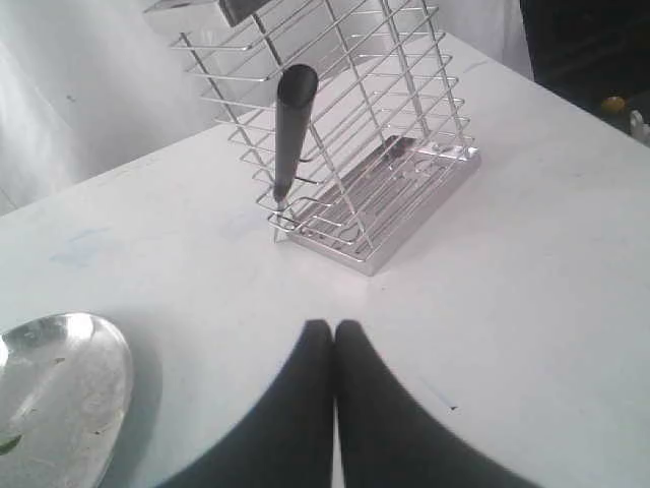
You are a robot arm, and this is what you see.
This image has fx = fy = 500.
In this image, pixel (67, 60) is behind pixel (613, 217) by roughly 0.341 metres.
In this image, pixel (205, 264) is behind pixel (163, 342) by roughly 0.070 metres.
In this image, pixel (599, 211) is behind pixel (537, 438) by roughly 0.107 metres.
The actual distance between pixel (613, 217) and pixel (537, 438) is close to 0.178 metres.
Relative to the camera, pixel (18, 421) sits at a depth of 0.389 metres.
Pixel (599, 211) and pixel (205, 264) are 0.336 metres apart.
distance from pixel (67, 60) to pixel (18, 421) is roughly 0.500 metres
